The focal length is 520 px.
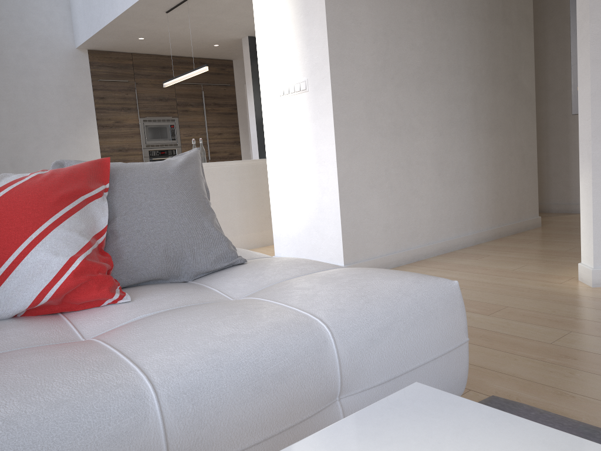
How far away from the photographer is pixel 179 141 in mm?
7758

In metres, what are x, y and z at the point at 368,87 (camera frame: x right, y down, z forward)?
(0.45, -0.91, 3.42)

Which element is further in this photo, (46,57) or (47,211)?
(46,57)

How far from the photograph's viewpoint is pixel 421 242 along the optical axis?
3.83 m

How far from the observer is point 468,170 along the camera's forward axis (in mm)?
4159

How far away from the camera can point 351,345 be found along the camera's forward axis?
1178mm

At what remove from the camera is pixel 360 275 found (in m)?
1.47

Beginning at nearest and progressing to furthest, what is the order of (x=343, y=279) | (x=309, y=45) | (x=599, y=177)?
(x=343, y=279)
(x=599, y=177)
(x=309, y=45)

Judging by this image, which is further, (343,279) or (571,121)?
(571,121)

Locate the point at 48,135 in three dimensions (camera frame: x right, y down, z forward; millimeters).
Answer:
(-3209, -1139, 6625)

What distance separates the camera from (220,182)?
4.76m

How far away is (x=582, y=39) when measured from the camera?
2681mm

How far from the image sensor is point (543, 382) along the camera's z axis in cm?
168

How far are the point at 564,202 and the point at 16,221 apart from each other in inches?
225

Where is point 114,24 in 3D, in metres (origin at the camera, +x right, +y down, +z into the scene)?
(-2.10, -2.27, 5.87)

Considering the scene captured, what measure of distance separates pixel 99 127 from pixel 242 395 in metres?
6.77

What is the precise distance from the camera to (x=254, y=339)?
42.2 inches

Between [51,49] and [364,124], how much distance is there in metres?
5.06

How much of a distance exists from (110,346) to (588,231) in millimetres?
2568

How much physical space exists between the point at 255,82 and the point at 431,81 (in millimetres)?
3603

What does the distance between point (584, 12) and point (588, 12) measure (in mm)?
42

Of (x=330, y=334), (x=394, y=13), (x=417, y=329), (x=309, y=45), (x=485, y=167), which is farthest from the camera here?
(x=485, y=167)

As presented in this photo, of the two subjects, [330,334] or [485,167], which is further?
[485,167]
